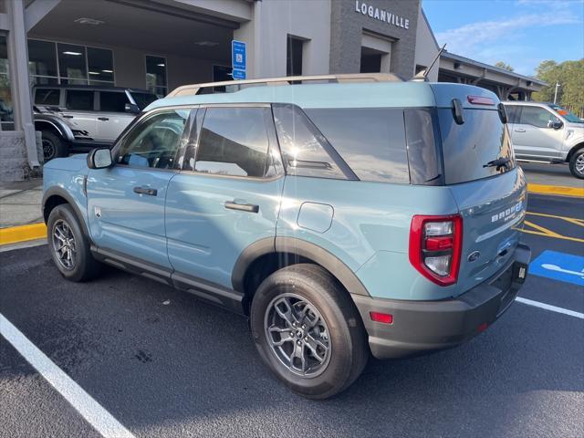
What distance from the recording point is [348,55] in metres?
14.5

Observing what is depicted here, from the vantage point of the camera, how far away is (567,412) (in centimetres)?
269

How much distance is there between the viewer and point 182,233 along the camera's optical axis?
10.8 ft

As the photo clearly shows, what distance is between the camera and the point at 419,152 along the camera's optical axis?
238 cm

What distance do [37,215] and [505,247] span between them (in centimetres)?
619

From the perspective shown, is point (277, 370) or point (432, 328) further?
point (277, 370)

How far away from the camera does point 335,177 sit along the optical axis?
8.54ft

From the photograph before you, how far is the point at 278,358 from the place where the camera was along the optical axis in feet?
9.50

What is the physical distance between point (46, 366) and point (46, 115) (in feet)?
32.2

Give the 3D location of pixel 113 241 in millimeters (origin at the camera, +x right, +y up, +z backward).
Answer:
(-1516, -190, -3920)

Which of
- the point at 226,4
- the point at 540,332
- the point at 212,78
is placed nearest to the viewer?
the point at 540,332

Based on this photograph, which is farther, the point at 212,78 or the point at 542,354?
the point at 212,78

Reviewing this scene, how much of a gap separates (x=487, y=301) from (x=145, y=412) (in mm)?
2006

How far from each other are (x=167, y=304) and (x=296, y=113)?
216 cm

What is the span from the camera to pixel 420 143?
2.37 meters

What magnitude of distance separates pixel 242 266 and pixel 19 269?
3081 millimetres

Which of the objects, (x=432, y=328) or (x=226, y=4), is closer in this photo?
(x=432, y=328)

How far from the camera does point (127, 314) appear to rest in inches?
151

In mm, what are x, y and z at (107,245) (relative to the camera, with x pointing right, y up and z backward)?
(-1606, -234, -4008)

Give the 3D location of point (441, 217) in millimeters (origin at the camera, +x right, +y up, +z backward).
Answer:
(733, 7, -2268)

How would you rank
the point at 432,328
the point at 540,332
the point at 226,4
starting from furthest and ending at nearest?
the point at 226,4
the point at 540,332
the point at 432,328

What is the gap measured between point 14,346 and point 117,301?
0.92 m

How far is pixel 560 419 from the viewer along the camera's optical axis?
2.63 meters
